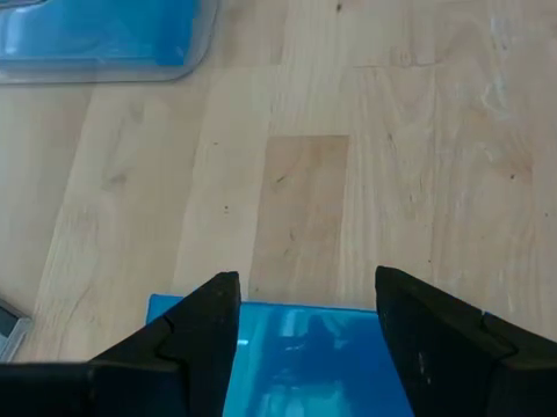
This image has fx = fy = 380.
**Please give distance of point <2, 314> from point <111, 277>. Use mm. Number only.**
72

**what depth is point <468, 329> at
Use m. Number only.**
0.067

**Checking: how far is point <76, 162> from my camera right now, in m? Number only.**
0.253

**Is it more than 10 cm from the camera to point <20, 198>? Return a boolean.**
True

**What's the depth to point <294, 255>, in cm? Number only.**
20.2

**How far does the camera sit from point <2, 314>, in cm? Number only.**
22.2

